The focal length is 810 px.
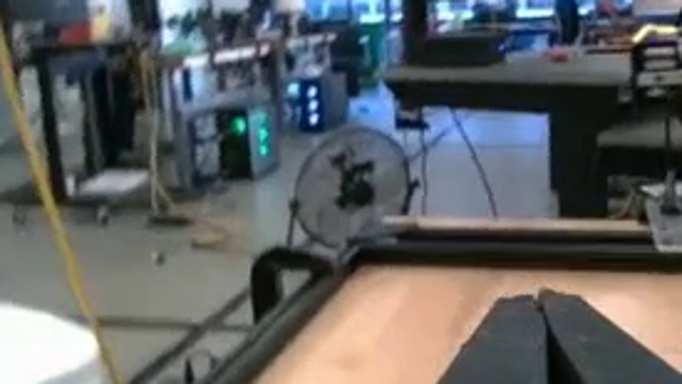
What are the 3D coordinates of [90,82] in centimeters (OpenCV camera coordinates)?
(-134.2, -59.9, 460.5)

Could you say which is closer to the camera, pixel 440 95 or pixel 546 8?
pixel 440 95

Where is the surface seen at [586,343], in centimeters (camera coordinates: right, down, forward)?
(2.7, 1.6, 8.5)

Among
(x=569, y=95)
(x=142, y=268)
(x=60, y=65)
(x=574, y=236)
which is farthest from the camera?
(x=60, y=65)

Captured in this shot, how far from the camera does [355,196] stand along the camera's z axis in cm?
355.6

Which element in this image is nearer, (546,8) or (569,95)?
(569,95)

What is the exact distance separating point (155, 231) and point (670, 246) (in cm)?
364.6

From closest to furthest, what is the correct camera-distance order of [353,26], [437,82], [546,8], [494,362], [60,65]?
1. [494,362]
2. [437,82]
3. [546,8]
4. [60,65]
5. [353,26]

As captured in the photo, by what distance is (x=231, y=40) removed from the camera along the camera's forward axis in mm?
4963

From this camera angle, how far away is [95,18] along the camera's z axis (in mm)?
4373

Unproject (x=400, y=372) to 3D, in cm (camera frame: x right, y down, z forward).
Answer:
(4.2, 12.4, 55.4)

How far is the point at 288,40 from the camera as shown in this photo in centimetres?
505.9

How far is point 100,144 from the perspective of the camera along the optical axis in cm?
475.4

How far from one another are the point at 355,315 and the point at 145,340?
2317mm

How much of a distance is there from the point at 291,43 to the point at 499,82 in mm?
4006

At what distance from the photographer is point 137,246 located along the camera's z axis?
3.921m

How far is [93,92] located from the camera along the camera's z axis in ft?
15.199

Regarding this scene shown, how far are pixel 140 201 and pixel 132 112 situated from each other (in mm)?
519

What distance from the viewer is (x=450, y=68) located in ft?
4.194

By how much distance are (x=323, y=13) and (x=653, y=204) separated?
4.374 meters

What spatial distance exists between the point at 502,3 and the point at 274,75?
3.750 m

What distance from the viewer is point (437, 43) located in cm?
128.9
